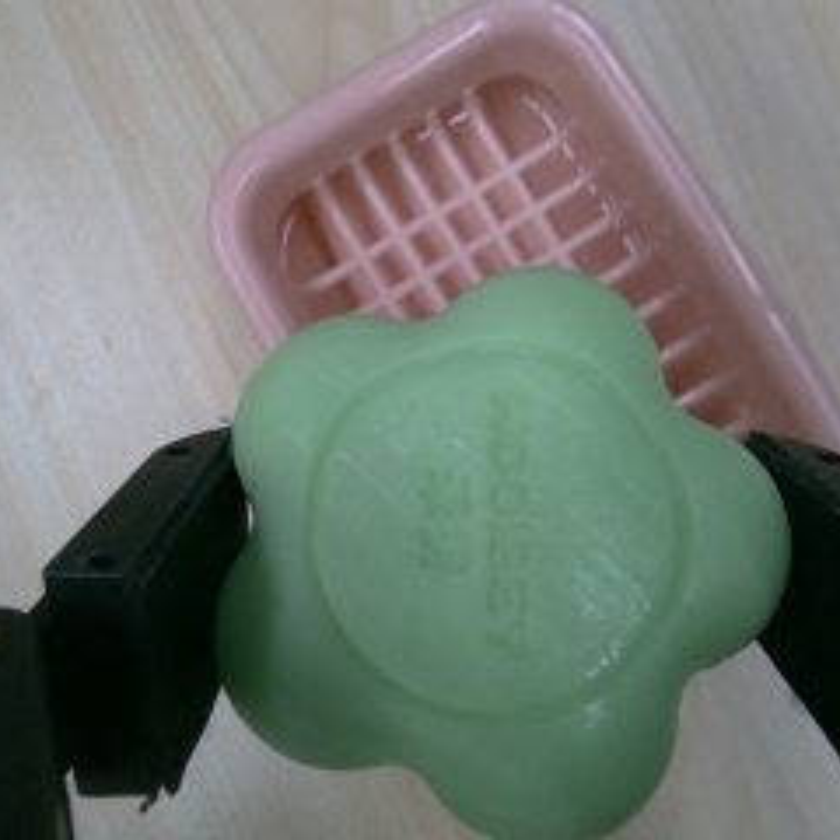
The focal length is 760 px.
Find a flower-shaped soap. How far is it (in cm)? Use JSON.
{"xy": [512, 561], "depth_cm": 7.1}
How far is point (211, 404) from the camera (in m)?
0.171
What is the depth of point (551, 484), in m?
0.071
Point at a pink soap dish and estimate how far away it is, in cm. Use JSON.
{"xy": [481, 162], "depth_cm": 15.4}
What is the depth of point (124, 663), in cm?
6.6
